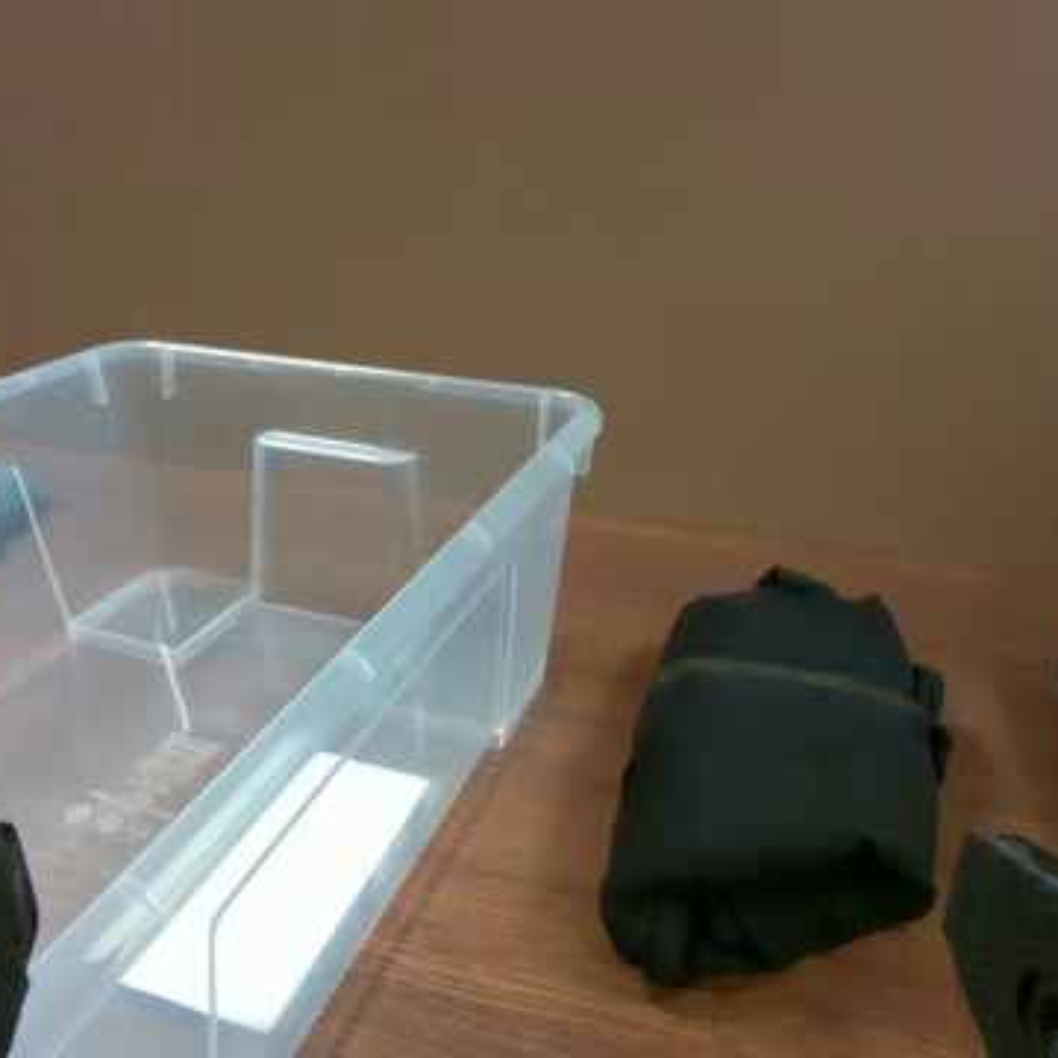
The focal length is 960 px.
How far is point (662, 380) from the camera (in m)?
0.57
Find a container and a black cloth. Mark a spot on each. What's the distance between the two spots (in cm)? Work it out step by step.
Container: pixel (186, 662), depth ≈ 47.0 cm
Black cloth: pixel (780, 783), depth ≈ 31.9 cm
Gap across the image ≈ 25.1 cm
Depth gap = 47.0 - 31.9 = 15.1 cm
Straight-line distance = √(gap across the image² + depth gap²) = √(25.1² + 15.1²) = 29.3 cm
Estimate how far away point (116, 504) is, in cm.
51.6
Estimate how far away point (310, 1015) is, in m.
0.29
